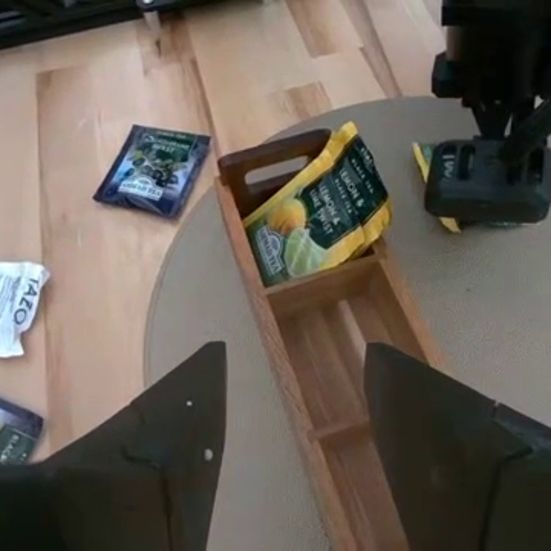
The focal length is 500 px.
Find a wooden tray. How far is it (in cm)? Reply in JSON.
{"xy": [335, 311], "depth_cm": 29.9}
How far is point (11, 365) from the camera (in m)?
0.308
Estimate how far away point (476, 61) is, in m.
0.240
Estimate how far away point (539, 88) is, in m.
0.248
